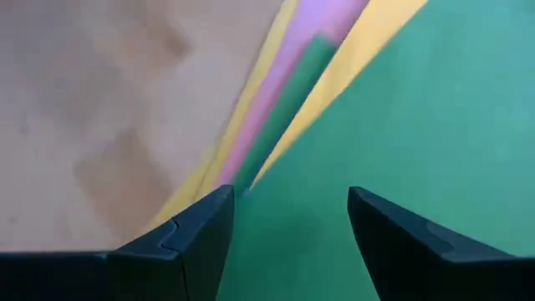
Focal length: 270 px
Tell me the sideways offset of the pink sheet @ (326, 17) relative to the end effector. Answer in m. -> 0.025 to the right
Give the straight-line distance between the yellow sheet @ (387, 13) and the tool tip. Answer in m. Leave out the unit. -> 0.128
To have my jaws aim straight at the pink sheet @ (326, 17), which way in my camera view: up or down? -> up
